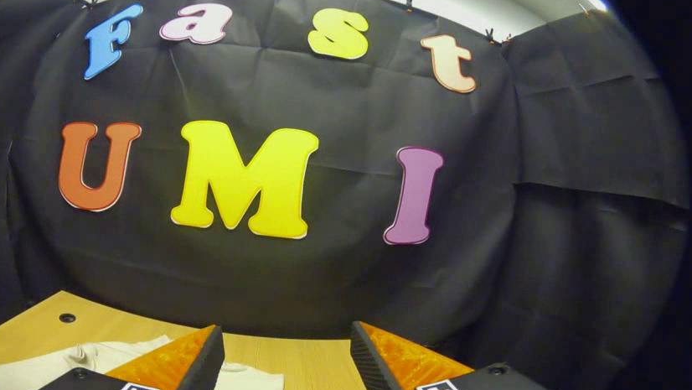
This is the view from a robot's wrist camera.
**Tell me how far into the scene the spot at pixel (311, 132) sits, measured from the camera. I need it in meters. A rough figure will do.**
roughly 0.70 m

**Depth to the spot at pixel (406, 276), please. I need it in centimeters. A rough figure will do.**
roughly 81 cm

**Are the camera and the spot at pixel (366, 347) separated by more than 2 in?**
yes

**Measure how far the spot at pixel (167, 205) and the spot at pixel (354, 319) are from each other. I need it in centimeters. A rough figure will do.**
roughly 69 cm

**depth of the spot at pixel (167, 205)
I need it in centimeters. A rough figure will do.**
roughly 59 cm

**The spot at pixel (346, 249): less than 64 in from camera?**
yes

